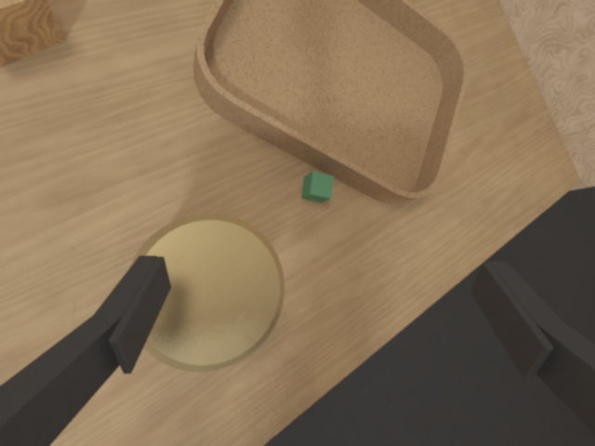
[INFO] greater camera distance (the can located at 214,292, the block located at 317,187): the block
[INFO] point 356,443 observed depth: 100 centimetres
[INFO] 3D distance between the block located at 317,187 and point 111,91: 17 centimetres
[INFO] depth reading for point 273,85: 30 centimetres
